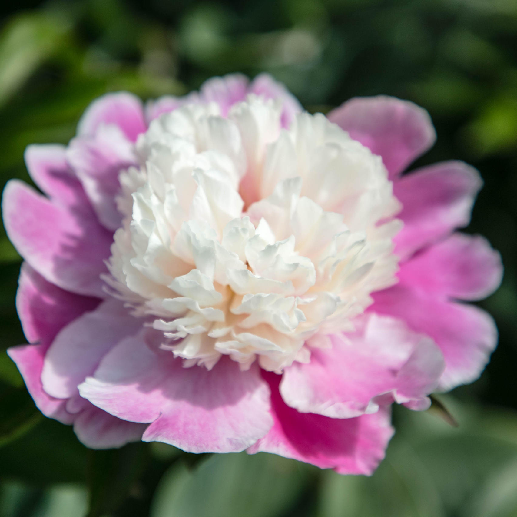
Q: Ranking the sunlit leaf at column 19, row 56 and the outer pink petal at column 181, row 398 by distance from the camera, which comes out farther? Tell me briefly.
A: the sunlit leaf
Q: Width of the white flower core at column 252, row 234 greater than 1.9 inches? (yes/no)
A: Yes.
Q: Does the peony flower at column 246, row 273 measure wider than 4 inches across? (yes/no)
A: Yes.
